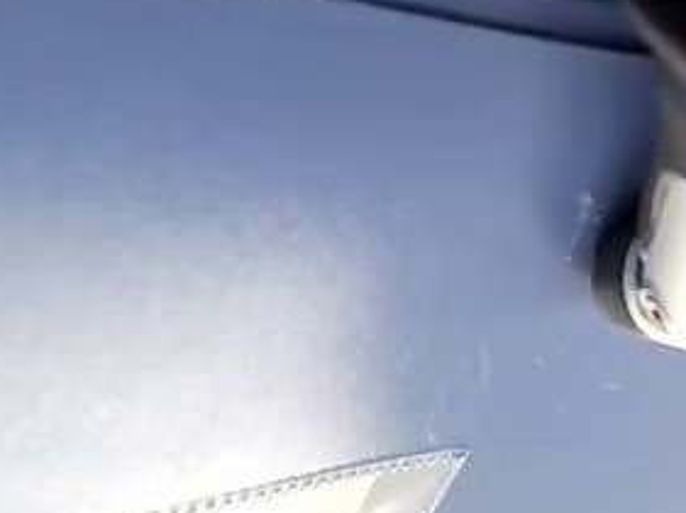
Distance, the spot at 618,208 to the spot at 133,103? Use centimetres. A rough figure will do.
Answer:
They're about 6 centimetres apart.
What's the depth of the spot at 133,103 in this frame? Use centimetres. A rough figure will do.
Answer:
Looks like 7 centimetres.
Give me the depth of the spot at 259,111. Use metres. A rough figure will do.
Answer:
About 0.07 metres from the camera.
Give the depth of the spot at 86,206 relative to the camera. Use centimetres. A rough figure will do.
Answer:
7 centimetres.
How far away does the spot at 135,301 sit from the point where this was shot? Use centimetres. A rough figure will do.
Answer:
It's about 8 centimetres away.
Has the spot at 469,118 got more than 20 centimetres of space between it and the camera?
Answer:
Nope.
